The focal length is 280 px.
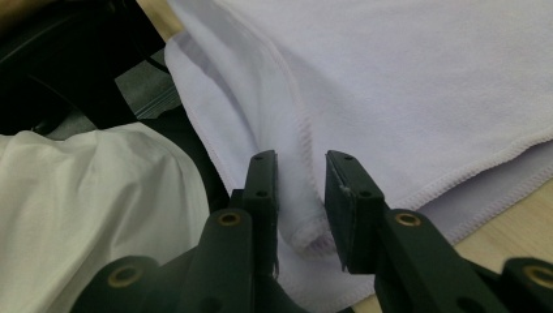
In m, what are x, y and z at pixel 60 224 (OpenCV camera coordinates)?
(-0.179, 0.057, 0.234)

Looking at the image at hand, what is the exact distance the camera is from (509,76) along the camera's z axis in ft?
0.605

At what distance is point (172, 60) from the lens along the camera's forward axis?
0.291m

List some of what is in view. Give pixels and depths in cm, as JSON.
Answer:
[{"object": "towel", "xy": [423, 84], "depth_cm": 19.7}]

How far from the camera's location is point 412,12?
232 millimetres

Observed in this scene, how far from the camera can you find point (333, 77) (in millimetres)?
217

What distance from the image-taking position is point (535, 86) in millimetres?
176

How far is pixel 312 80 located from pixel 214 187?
0.146 m

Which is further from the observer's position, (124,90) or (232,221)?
(124,90)

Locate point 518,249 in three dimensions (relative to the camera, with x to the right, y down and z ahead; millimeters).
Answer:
(126, 48, 146)

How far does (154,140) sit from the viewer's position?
0.349 m

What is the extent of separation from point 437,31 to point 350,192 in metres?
0.201

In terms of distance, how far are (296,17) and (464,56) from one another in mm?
153

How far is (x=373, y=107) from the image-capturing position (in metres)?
0.196

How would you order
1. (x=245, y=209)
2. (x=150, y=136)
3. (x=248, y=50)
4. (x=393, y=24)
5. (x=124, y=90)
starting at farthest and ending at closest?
(x=124, y=90) → (x=150, y=136) → (x=393, y=24) → (x=248, y=50) → (x=245, y=209)

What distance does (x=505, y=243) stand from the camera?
0.149 meters

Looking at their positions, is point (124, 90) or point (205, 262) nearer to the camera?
point (205, 262)

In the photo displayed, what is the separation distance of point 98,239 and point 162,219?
5.2 cm
